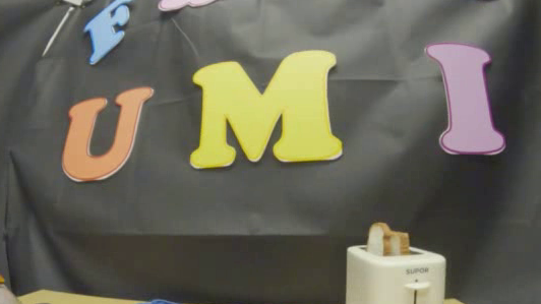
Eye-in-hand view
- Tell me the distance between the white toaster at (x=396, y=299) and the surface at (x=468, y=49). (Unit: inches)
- around 25.4 in
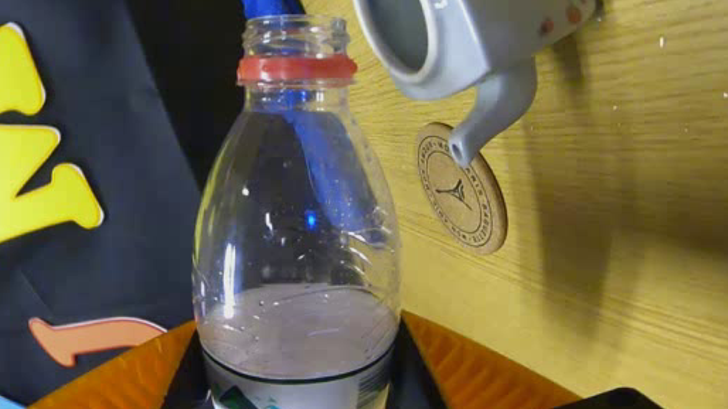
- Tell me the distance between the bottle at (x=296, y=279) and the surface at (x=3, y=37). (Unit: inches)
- around 24.6 in
